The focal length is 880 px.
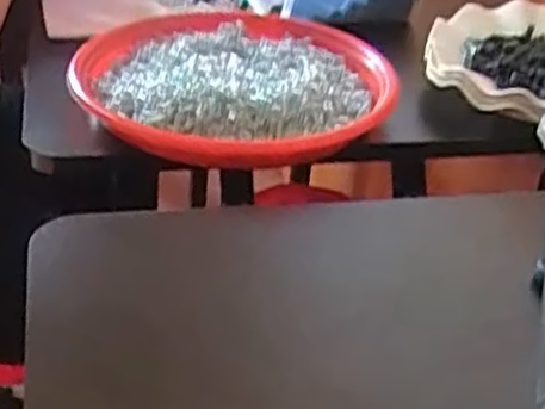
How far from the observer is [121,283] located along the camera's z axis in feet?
1.569

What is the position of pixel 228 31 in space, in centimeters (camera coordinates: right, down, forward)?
(-3.8, -15.0, 75.9)

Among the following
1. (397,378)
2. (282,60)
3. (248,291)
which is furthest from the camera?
(282,60)

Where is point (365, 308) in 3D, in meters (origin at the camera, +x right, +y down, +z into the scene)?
(0.049, 0.055, 0.470)

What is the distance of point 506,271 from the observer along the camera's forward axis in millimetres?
513

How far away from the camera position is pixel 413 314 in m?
0.469

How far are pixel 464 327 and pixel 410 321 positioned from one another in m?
0.031

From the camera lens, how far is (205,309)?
46.5cm

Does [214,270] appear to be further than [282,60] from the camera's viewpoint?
No

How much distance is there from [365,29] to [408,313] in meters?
0.398

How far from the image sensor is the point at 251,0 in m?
0.857

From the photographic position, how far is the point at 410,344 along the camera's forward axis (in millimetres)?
450

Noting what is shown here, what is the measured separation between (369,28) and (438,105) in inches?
5.83

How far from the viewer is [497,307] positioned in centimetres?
48.9

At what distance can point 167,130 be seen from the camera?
599 mm

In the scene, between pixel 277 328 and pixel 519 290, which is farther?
pixel 519 290

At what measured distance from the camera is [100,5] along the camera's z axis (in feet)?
2.750

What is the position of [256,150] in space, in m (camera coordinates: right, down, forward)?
(-0.010, -0.035, 0.577)

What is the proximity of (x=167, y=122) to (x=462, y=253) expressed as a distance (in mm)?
217

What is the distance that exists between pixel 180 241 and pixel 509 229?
20.1 cm

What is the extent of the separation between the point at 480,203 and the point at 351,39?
0.219 metres

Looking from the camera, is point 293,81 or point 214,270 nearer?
point 214,270

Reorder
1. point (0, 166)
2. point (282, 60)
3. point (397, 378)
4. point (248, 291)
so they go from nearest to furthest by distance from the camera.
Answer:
1. point (397, 378)
2. point (248, 291)
3. point (0, 166)
4. point (282, 60)
